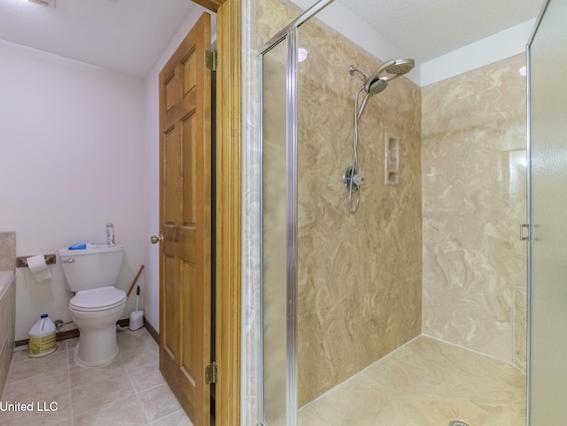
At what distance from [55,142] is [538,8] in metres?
3.35

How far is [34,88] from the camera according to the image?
2113 mm

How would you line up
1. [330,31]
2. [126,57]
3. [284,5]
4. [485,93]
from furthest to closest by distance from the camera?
[126,57], [485,93], [330,31], [284,5]

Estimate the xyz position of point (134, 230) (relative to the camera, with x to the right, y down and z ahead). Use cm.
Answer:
(-137, 17, 252)

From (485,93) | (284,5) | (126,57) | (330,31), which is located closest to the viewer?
(284,5)

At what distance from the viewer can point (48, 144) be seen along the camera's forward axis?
217cm

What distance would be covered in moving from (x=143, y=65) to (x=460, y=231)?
282cm

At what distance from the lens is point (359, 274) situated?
1.62 m

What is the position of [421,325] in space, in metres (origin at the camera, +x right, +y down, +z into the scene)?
(1.07, 0.87, 2.07)

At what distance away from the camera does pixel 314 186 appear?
1388mm

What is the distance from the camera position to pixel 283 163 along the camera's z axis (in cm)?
110

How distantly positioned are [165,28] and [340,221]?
5.62ft

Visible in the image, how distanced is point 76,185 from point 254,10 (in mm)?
2065

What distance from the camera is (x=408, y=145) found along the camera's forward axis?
196cm

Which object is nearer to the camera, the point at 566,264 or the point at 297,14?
the point at 566,264

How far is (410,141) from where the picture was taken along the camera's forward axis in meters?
1.98

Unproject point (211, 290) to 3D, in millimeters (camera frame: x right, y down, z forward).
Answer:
(-333, 364, 1273)

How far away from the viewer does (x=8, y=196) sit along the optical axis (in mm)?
2031

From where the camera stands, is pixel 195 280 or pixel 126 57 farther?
pixel 126 57

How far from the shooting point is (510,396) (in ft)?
4.61

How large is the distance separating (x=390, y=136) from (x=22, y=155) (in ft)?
8.85

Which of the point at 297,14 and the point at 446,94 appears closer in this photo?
the point at 297,14

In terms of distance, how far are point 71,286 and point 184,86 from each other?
181cm
